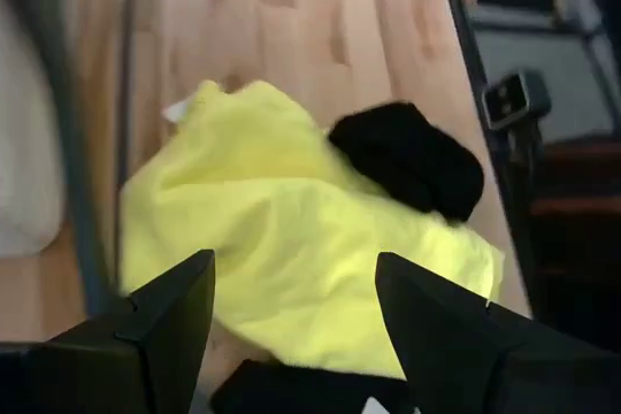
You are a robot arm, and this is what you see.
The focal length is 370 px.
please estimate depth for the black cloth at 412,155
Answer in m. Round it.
Looks like 0.28 m.
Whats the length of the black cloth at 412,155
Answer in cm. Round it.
Somewhere around 12 cm.
